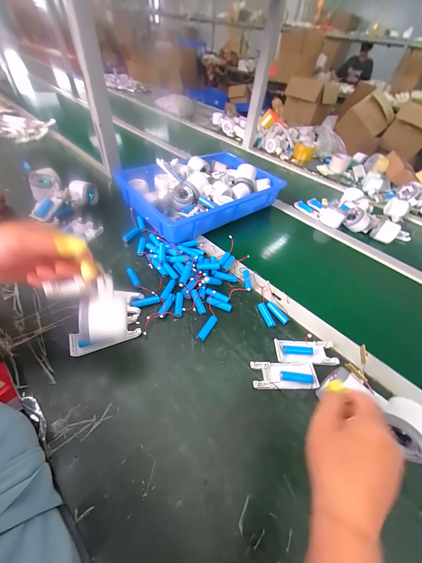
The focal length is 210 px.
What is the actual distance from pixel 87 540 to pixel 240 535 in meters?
0.159

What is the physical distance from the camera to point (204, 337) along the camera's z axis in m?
0.377

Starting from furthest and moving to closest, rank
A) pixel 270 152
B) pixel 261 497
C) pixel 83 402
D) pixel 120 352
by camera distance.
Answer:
pixel 270 152 > pixel 120 352 > pixel 83 402 > pixel 261 497

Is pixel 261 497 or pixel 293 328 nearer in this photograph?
pixel 261 497

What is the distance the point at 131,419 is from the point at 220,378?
13.6cm

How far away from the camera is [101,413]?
29.4 centimetres

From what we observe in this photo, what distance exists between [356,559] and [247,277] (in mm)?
358

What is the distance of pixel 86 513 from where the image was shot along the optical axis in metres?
0.231

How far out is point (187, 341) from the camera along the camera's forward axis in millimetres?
378

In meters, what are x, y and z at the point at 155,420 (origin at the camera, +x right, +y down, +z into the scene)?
(-0.077, 0.191, 0.296)

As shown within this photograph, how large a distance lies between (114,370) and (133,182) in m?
0.504

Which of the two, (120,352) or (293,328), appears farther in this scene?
(293,328)

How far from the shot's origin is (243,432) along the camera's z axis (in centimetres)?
29.2

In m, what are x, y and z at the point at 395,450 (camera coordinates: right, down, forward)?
(0.159, 0.146, 0.185)

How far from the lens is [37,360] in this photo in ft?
1.073

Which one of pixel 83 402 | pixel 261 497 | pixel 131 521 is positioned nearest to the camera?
pixel 131 521

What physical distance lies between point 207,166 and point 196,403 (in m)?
0.638

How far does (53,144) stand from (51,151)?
0.052m

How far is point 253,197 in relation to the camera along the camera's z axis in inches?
22.32

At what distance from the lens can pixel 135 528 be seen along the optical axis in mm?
228

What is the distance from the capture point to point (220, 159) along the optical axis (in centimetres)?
74.1

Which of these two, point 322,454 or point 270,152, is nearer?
point 322,454

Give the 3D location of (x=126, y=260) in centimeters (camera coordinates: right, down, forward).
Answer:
(-18.9, -4.6, 48.0)
